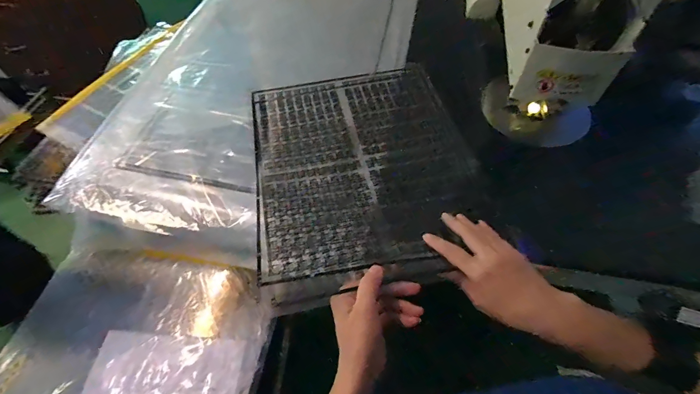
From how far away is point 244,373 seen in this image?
67.1 centimetres

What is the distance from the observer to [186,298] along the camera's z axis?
770 mm

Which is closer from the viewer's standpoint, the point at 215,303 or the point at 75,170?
the point at 75,170

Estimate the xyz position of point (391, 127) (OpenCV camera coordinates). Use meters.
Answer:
(0.070, -0.119, 0.574)

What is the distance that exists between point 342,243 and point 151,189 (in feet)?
1.042

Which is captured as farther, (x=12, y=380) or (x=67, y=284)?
(x=67, y=284)

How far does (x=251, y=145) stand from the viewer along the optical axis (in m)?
0.552

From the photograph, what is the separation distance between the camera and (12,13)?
1.283 meters

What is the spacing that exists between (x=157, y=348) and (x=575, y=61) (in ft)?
2.966

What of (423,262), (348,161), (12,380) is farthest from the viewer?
(12,380)

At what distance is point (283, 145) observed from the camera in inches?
21.74

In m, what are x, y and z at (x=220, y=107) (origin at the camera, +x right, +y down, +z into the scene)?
(-0.234, -0.162, 0.610)

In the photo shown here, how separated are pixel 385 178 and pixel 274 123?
221 millimetres

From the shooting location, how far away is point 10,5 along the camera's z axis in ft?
4.166

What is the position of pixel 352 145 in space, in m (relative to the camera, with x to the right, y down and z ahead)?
(0.003, -0.084, 0.550)

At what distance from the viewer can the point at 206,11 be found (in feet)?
2.596

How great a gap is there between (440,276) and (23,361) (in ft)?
2.998

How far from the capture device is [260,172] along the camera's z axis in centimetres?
51.6

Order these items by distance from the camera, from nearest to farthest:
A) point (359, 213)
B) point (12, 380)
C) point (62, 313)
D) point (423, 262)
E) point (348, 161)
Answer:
point (423, 262) → point (359, 213) → point (348, 161) → point (12, 380) → point (62, 313)

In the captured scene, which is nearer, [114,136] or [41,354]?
[114,136]

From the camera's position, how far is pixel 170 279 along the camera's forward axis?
2.620ft

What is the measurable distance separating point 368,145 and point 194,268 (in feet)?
1.789

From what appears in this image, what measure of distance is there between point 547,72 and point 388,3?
45.8 cm
